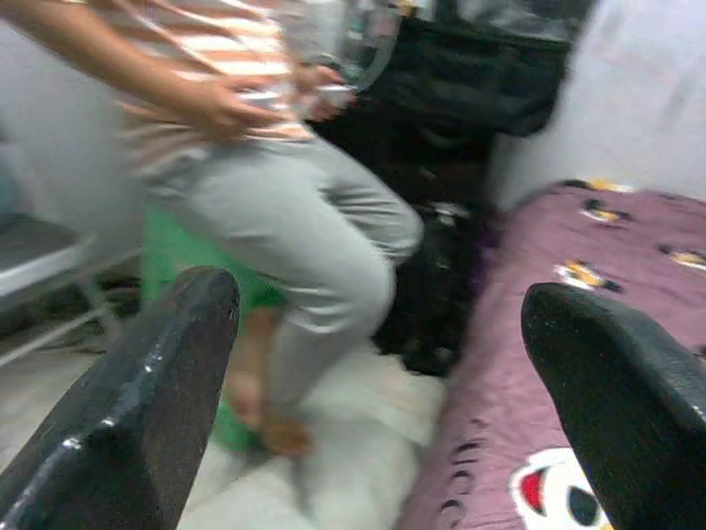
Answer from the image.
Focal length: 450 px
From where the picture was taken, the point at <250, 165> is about 72.2 cm away.
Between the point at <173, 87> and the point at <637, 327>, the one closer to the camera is the point at <637, 327>.
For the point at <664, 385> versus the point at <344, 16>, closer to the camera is the point at <664, 385>.
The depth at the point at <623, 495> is 7.0 cm.
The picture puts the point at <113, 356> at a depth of 6.5 cm.
